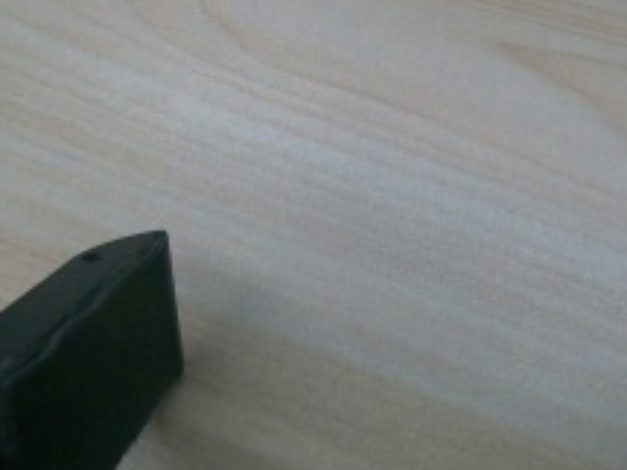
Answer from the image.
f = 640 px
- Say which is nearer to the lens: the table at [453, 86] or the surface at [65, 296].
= surface at [65, 296]
